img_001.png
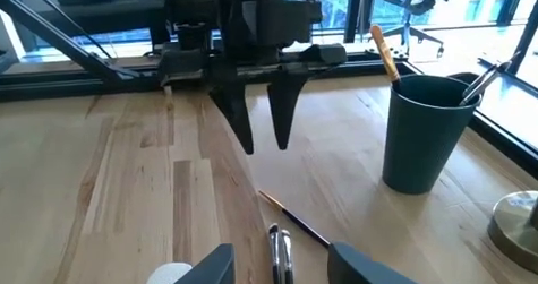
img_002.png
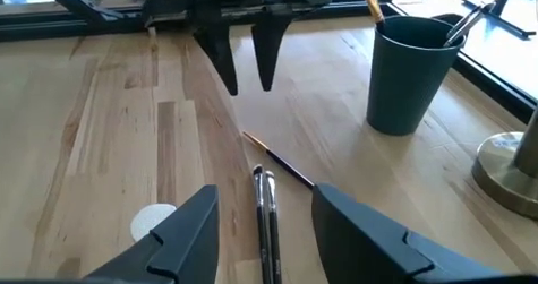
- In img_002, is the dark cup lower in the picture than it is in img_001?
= no
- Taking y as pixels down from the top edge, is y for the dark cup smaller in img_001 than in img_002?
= no
